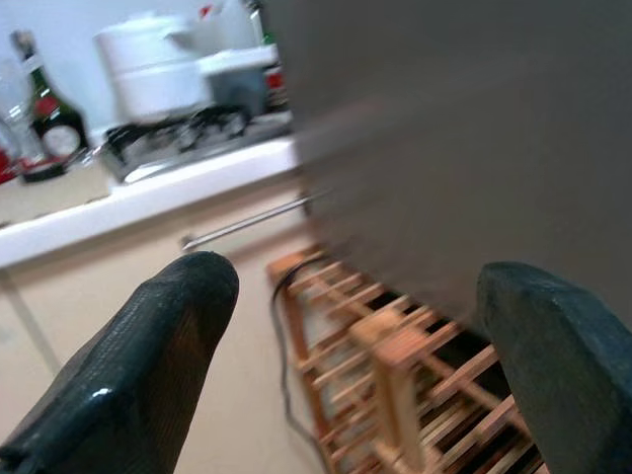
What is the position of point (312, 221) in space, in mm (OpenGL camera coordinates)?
(-5, 22, -598)

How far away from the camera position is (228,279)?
0.097 metres

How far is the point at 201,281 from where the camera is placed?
0.082 metres

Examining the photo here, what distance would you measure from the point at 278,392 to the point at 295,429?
0.098m

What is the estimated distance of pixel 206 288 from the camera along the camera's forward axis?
0.275ft

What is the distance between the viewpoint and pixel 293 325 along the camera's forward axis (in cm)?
63.6

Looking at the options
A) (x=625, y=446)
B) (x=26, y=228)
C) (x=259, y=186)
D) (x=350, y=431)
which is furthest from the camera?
(x=350, y=431)

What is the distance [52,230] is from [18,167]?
1.229 feet

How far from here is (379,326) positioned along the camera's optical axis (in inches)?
16.62

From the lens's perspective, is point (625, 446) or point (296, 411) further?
point (296, 411)

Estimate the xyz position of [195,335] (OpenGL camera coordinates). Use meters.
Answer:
(-0.022, -0.019, -0.078)

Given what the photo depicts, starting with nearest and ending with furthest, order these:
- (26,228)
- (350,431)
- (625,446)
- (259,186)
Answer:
(625,446) < (26,228) < (259,186) < (350,431)

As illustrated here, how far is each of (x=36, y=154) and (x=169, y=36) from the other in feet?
1.088

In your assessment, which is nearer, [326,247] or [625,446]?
[625,446]

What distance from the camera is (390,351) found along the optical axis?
1.285 feet

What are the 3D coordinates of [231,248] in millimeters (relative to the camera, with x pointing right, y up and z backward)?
(-116, -16, -570)

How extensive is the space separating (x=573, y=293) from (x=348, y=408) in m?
0.700

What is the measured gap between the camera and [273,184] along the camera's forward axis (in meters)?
0.575

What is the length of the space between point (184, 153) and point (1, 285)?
261mm

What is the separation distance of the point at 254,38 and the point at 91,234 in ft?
2.043

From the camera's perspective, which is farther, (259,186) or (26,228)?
(259,186)

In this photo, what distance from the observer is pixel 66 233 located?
46.1 cm

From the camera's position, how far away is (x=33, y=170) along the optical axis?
679 mm
